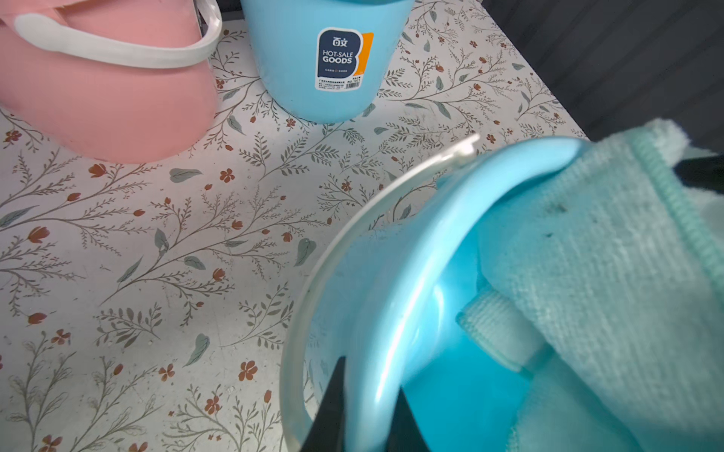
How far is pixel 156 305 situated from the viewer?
0.242 metres

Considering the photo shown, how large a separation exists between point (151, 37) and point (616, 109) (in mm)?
690

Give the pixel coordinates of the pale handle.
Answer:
(292, 352)

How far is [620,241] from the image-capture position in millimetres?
74

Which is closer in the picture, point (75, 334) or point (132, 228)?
point (75, 334)

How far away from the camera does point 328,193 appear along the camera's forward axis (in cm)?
32.0

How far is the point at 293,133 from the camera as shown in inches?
13.34

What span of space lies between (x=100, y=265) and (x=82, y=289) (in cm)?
2.2

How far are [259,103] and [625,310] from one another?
1.273 ft

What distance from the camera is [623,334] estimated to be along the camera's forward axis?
0.076m

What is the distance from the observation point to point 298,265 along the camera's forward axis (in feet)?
0.926

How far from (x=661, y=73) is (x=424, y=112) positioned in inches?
15.49

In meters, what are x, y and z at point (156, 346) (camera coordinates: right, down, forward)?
(-0.188, 0.103, 0.232)

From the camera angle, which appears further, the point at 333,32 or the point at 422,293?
the point at 333,32

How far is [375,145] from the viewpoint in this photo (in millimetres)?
361

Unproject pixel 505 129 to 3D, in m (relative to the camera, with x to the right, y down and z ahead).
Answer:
(0.245, -0.155, 0.431)

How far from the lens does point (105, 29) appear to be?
0.510ft

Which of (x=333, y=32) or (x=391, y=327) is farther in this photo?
(x=333, y=32)
